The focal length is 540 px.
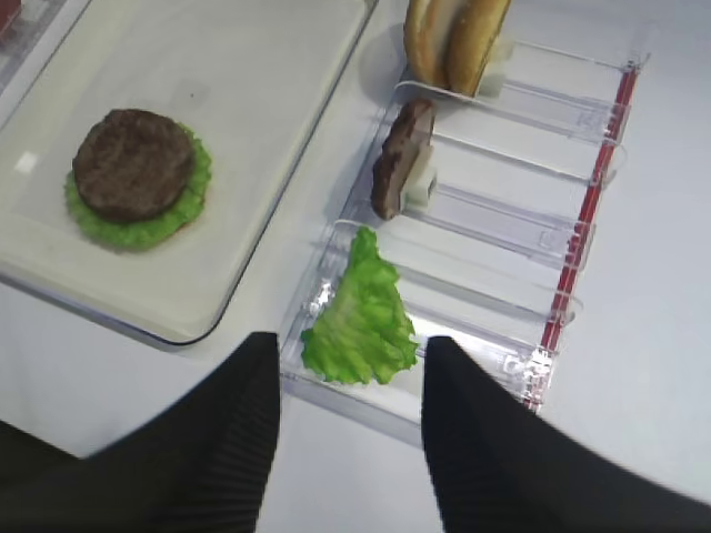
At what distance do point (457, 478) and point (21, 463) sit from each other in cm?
40.3

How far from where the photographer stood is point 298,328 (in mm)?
406

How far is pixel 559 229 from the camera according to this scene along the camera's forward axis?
1.370 feet

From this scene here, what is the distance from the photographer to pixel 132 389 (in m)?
0.399

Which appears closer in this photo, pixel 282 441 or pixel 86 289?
pixel 282 441

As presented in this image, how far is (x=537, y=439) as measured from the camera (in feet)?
0.251

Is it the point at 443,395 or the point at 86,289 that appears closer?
the point at 443,395

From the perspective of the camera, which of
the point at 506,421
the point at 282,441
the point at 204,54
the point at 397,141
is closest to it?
the point at 506,421

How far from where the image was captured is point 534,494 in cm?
6.1

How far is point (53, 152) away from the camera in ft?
1.547

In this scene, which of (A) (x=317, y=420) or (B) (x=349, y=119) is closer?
(A) (x=317, y=420)

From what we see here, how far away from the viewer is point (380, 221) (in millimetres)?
431

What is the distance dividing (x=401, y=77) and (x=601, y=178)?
0.185 m

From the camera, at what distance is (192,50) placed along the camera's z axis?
0.497 metres

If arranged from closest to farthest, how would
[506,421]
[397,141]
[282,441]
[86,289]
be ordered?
1. [506,421]
2. [397,141]
3. [282,441]
4. [86,289]

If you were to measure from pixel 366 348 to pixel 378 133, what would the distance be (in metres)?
0.194

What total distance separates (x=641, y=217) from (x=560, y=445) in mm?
393

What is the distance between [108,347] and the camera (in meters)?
0.411

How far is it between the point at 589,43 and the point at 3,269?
52.2 centimetres

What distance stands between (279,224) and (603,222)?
252 millimetres

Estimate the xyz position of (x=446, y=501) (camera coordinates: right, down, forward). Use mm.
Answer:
(16, 46, 100)

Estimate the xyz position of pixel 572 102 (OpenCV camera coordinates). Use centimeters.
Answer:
(17.8, -12.2, 45.4)

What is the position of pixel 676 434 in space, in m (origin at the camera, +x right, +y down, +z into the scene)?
(0.212, 0.123, 0.364)
